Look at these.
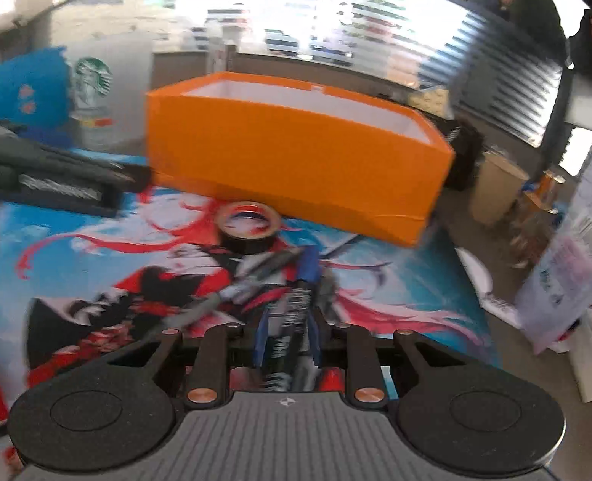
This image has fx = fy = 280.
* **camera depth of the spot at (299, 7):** 89.5 cm
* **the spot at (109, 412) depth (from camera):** 4.1 cm
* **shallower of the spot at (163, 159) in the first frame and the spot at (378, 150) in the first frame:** The spot at (378, 150) in the first frame
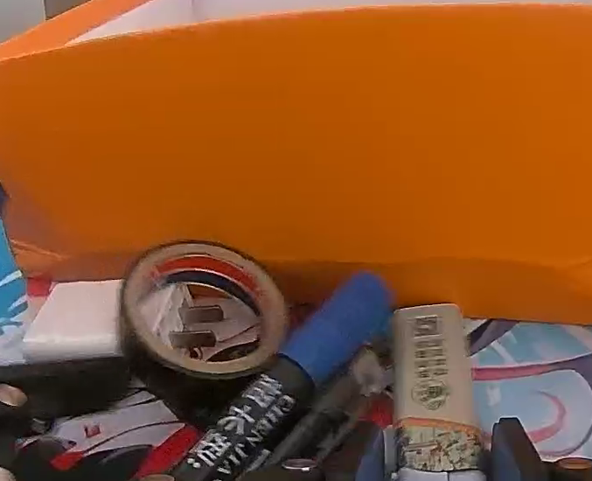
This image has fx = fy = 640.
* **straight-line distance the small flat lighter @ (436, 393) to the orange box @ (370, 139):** 7.6 cm
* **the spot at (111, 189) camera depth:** 23.7 cm
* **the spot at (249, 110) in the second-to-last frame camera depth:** 21.8 cm
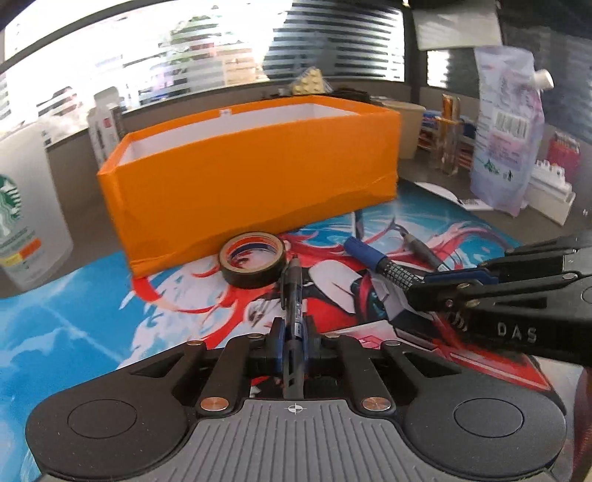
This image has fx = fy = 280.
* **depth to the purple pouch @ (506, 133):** 24.1 cm
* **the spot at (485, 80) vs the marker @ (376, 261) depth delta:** 3.3 cm
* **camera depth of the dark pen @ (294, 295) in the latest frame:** 13.8 cm
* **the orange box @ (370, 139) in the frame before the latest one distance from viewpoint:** 18.9 cm
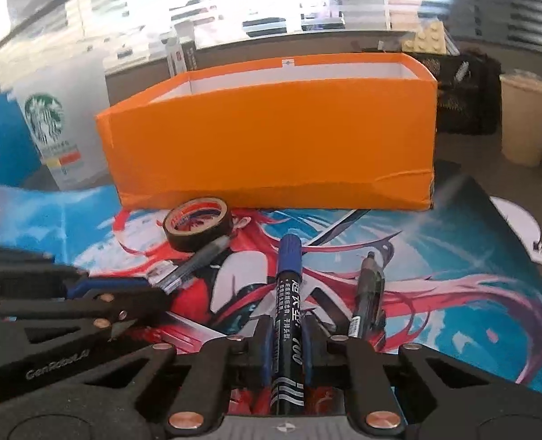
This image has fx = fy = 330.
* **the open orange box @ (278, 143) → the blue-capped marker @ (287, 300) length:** 13.9 cm
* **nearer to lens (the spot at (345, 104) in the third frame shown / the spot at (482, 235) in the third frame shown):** The spot at (482, 235) in the third frame shown
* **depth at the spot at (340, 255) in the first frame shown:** 24.7 cm
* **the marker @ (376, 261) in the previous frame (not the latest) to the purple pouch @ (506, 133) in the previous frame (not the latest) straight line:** 24.9 cm
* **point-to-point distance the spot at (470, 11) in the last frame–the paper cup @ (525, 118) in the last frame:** 24.6 cm
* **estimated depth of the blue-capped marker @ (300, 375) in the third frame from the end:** 16.9 cm
